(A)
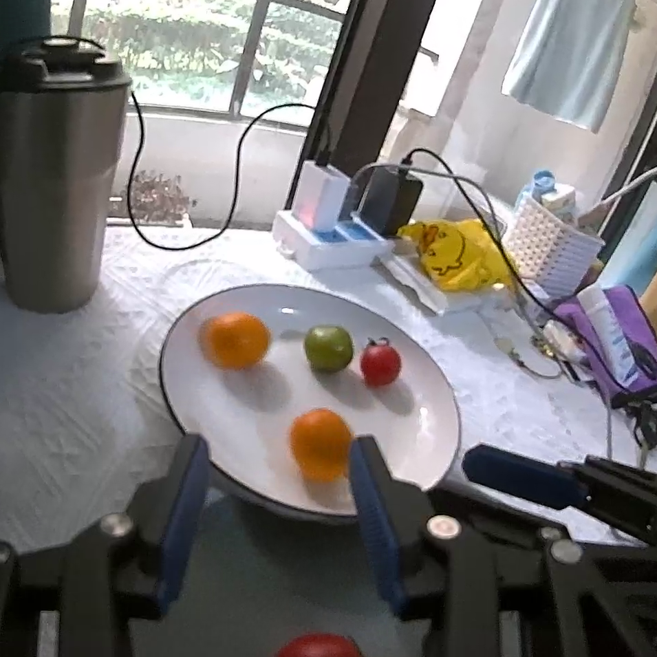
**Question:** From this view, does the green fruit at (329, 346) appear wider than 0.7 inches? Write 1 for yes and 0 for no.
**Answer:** 1

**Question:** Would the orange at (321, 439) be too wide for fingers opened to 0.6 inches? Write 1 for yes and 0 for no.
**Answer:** 1

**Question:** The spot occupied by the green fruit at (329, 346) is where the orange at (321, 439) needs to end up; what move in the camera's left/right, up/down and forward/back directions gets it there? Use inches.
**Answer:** Right by 0.5 inches; up by 1.7 inches; forward by 2.6 inches.

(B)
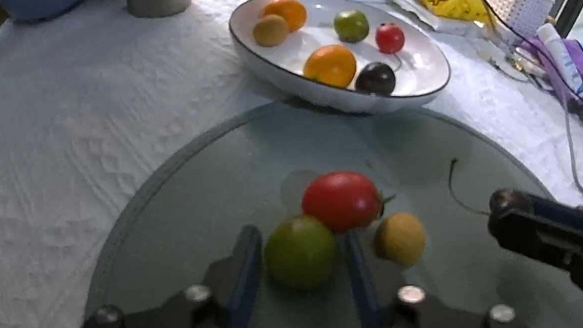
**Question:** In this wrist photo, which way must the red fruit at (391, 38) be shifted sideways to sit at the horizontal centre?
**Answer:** Left.

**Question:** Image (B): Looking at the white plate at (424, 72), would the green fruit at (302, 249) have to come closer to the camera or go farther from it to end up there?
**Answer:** Farther.

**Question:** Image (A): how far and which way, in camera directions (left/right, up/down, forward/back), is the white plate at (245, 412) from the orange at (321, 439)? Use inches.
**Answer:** Left by 1.5 inches; up by 0.2 inches; forward by 1.7 inches.

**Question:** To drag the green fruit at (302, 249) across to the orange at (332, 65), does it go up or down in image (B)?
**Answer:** Up.

